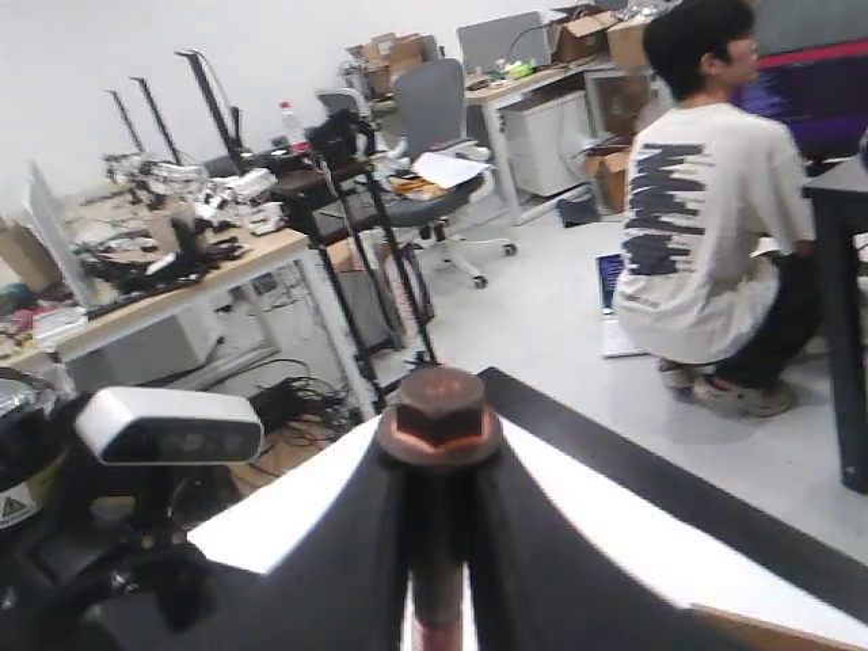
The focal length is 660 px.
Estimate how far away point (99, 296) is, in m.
1.918
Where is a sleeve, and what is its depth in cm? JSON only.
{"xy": [781, 209], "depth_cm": 156.3}
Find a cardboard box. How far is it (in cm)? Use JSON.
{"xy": [625, 37], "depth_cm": 328.6}
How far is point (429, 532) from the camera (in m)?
0.104
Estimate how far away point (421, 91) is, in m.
3.254
